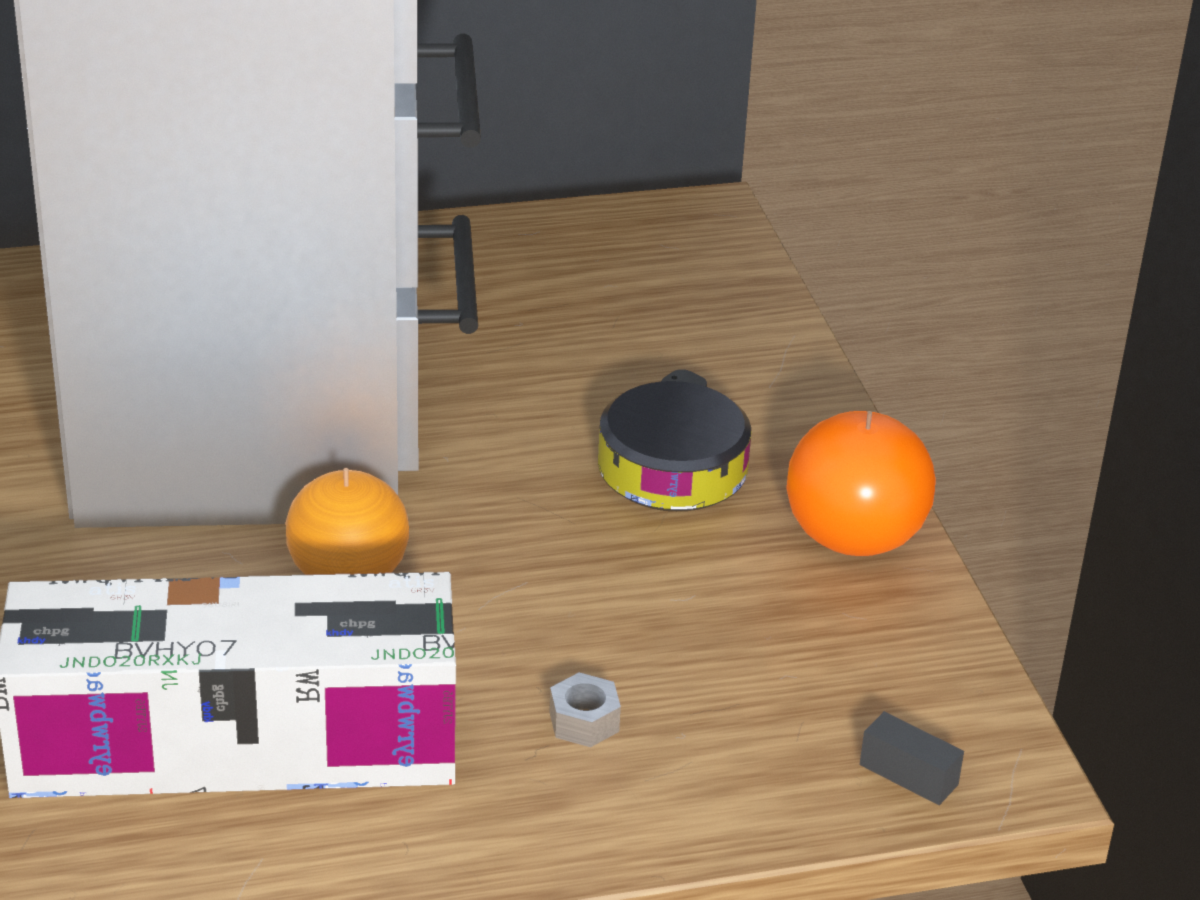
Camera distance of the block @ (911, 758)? 121 cm
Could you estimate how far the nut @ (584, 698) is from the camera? 126 cm
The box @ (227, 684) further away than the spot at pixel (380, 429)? no
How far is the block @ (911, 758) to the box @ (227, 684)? 33 cm
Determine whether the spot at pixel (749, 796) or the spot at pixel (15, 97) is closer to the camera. the spot at pixel (749, 796)
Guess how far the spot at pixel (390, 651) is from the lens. 117 cm
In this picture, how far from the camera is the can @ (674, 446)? 138 cm
